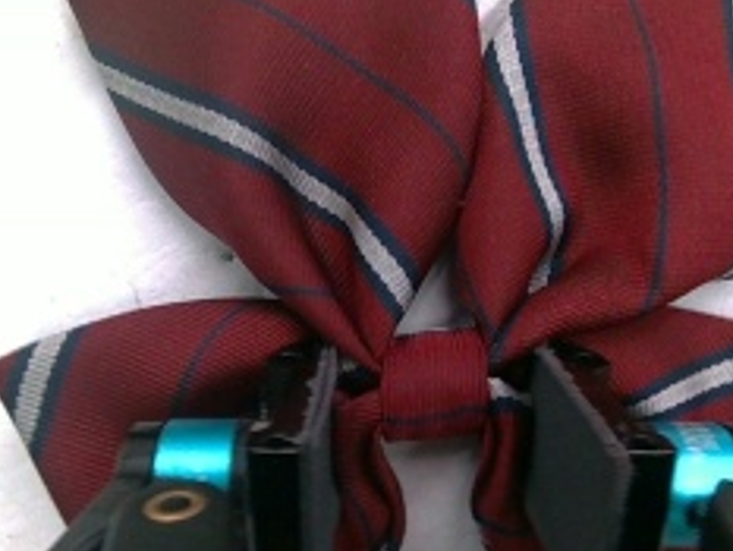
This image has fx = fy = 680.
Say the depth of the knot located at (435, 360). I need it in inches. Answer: I'd say 3.5 inches.
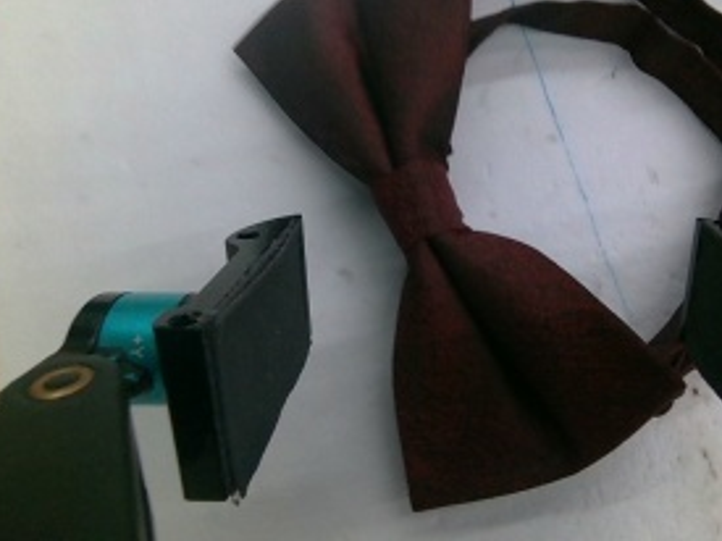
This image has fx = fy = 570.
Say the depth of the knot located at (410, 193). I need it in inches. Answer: I'd say 4.0 inches.
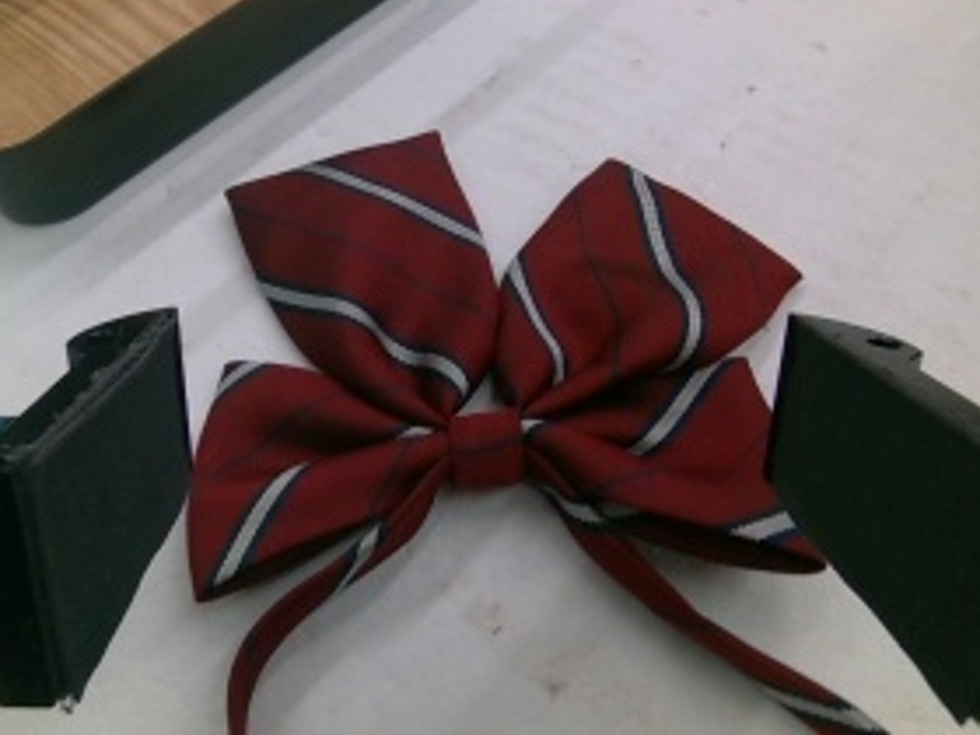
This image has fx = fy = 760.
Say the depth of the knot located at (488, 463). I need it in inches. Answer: I'd say 6.2 inches.
